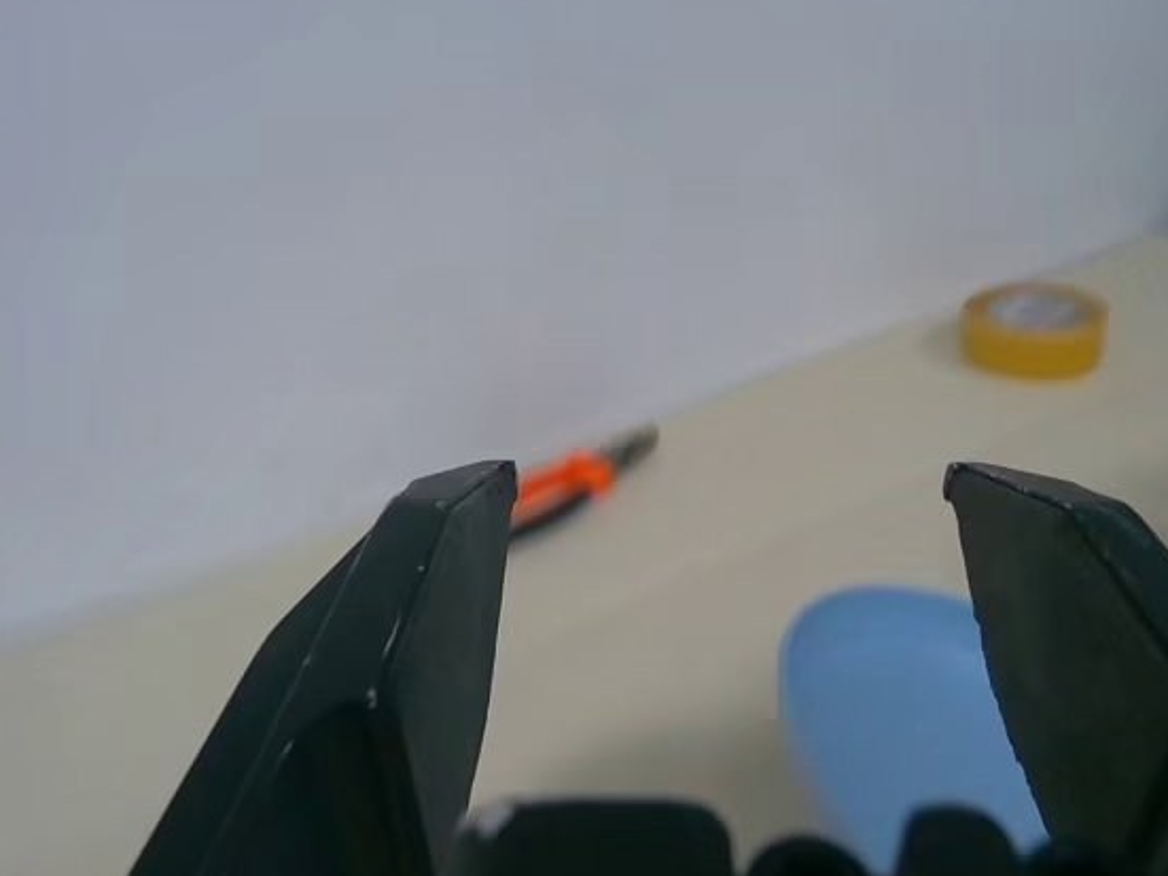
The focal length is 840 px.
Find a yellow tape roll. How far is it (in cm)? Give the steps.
Location: (1022, 329)
Edges: (961, 323), (1102, 337)
Apparent size = sqrt((1102 - 961)**2 + (337 - 323)**2) = 142 px
Real size ~ 10.4 cm
Depth = focal length * real size / apparent size = 840 * 10.4 / 142 = 61.5 cm
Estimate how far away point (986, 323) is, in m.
0.659
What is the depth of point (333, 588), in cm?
6.8
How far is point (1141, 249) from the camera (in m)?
0.830
